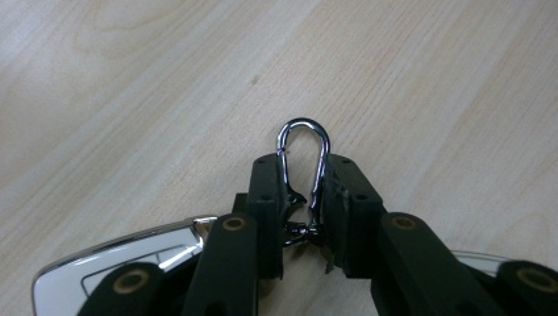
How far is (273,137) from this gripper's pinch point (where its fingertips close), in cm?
2.0

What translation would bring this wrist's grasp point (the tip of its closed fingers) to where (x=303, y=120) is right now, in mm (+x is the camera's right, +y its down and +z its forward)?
(0, -23, 2)

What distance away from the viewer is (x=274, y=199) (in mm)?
70

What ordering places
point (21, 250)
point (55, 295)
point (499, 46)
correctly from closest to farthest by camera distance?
point (55, 295)
point (21, 250)
point (499, 46)

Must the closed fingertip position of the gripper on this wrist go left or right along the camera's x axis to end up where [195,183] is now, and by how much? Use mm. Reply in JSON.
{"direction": "left", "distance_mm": 42}

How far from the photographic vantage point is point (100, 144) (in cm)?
11.4

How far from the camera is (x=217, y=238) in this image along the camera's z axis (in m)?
0.063

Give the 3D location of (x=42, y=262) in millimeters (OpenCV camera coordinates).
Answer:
(-87, 38, 104)

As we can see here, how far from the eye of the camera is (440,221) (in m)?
0.113

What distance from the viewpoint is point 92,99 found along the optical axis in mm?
117

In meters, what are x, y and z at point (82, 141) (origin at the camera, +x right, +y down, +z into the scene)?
(-0.079, -0.007, 0.114)

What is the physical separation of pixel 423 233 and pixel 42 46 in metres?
0.159

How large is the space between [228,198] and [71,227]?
60 mm

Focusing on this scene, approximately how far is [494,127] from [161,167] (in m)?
0.140

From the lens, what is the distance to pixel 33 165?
0.111m

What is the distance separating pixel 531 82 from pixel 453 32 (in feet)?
0.132

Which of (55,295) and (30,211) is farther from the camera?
(30,211)

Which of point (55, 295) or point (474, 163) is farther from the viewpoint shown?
point (474, 163)

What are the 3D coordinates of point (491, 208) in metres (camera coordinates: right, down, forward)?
(0.086, 0.020, 0.115)

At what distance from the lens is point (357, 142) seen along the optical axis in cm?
11.8

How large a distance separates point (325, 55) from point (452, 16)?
6.3cm

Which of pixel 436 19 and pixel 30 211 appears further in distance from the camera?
pixel 436 19

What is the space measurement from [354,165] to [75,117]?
0.365 ft

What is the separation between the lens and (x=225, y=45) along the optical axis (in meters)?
0.124

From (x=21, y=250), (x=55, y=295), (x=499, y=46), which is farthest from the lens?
(x=499, y=46)

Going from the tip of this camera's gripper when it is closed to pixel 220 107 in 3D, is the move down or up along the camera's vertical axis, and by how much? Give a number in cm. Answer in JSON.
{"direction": "up", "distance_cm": 2.9}

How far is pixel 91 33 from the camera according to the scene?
0.123 metres
